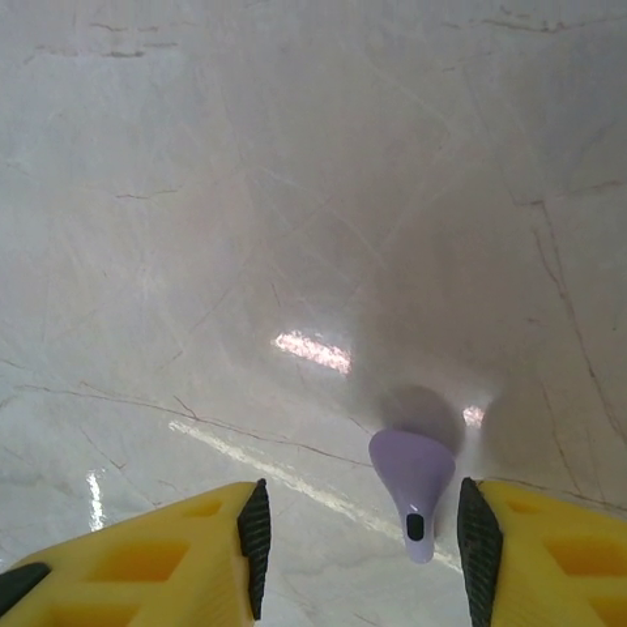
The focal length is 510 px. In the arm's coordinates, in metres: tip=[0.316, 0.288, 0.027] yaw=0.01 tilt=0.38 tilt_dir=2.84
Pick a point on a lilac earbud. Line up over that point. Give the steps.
Lilac earbud: pixel (414, 464)
Spot straight below the gripper: (380, 475)
Offset right in the image ≈ 0.006 m
Offset up in the image ≈ 0.003 m
Image right, in the arm's axes = (cos(yaw), sin(yaw)) = (cos(0.01), sin(0.01)) = (1.000, 0.010)
Image up, in the arm's axes = (-sin(yaw), cos(yaw)) = (-0.010, 1.000)
Move = offset right × image right + offset up × image up = 0.006 × (1.000, 0.010) + 0.003 × (-0.010, 1.000) = (0.006, 0.003) m
Goal = tip + move = (0.316, 0.288) + (0.006, 0.003) = (0.322, 0.291) m
Distance to move = √(0.006² + 0.003²) = 0.007 m
Lined up to begin with (within 0.02 m)? 0.007 < 0.02, so yes
